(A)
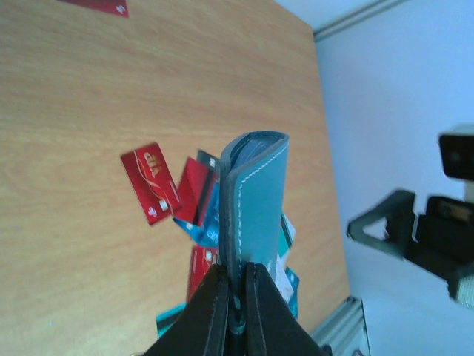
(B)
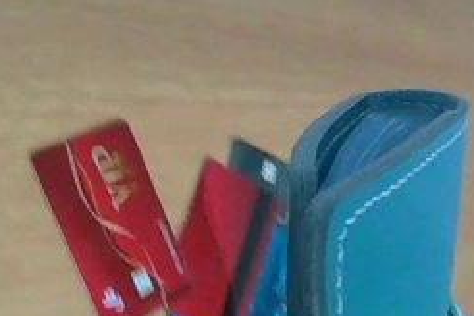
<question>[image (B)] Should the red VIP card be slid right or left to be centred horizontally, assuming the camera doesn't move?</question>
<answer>right</answer>
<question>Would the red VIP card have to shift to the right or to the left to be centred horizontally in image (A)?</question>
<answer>right</answer>
